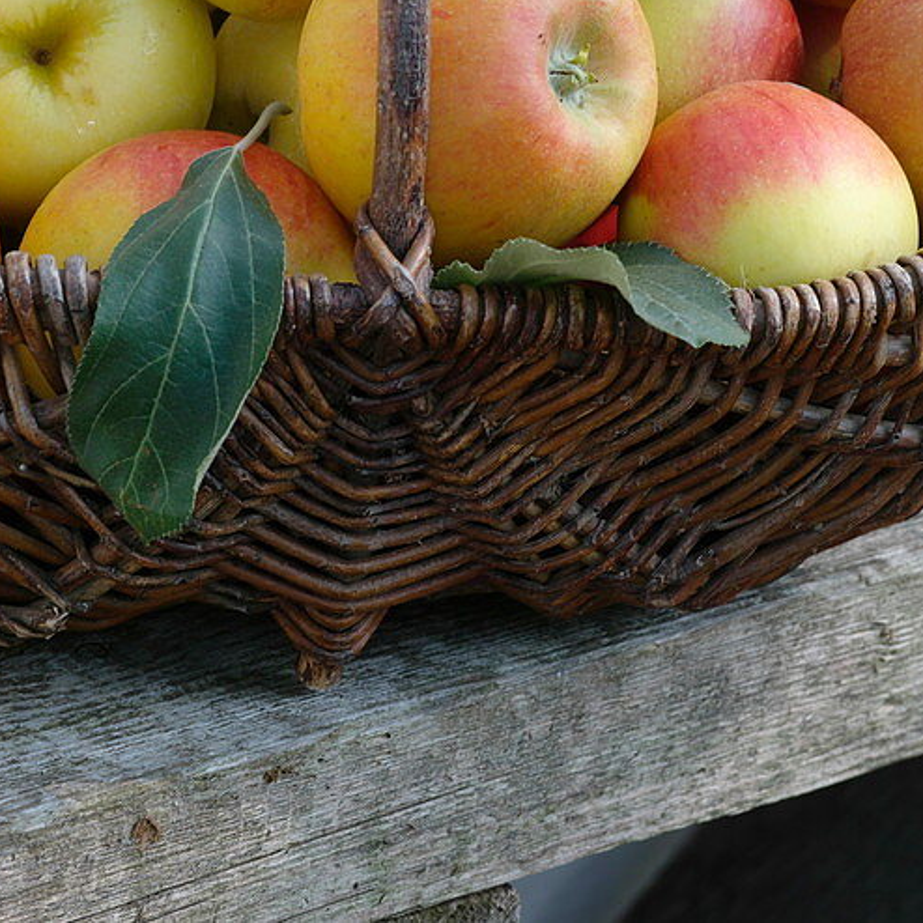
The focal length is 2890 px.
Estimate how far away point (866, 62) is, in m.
0.710
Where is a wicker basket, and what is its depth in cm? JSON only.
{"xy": [359, 385], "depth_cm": 60.5}
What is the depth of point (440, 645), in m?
0.694
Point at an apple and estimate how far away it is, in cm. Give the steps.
Location: (492, 79)
Endpoints: (298, 66), (656, 92)
Span in pixels = √((656 - 298)² + (92 - 66)²) = 359 px
True span ≈ 7.8 cm
Depth = focal length · true span / span in pixels = 2890 · 7.8 / 359 = 62.8 cm
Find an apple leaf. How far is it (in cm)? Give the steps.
Location: (176, 342)
Endpoints: (124, 514), (238, 148)
Span in pixels = √((238 - 124)² + (514 - 148)²) = 383 px
True span ≈ 7.7 cm
Depth = focal length · true span / span in pixels = 2890 · 7.7 / 383 = 58.1 cm
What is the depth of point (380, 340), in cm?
59.9
